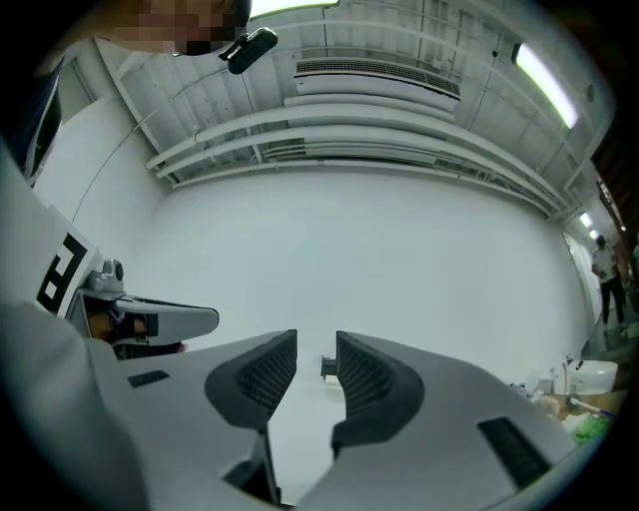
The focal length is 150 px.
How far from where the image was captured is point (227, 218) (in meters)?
1.032

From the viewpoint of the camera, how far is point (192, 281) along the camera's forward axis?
80.4cm

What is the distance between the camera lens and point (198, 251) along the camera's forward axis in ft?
2.998

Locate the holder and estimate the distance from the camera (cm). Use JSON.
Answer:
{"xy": [326, 368], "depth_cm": 53.9}

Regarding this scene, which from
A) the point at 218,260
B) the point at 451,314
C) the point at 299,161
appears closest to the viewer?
the point at 451,314

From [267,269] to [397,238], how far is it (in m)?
0.785

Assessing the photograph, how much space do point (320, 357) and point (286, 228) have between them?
29.38 inches

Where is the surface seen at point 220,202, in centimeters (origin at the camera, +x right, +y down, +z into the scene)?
(-86.2, -46.2, 113.8)

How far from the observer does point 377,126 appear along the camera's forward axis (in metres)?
0.895

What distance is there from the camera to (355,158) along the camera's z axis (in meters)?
1.206

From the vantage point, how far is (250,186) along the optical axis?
1.191m

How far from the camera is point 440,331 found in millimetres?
585

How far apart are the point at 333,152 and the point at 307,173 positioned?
11.81 inches

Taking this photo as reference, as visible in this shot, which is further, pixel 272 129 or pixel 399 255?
pixel 272 129

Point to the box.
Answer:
(584, 420)

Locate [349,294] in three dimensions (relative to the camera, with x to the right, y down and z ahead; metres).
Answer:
(0.150, 0.196, 0.715)

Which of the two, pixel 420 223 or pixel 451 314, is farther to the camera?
pixel 420 223

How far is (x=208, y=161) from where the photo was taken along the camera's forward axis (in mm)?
1411

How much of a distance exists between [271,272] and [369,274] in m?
0.528
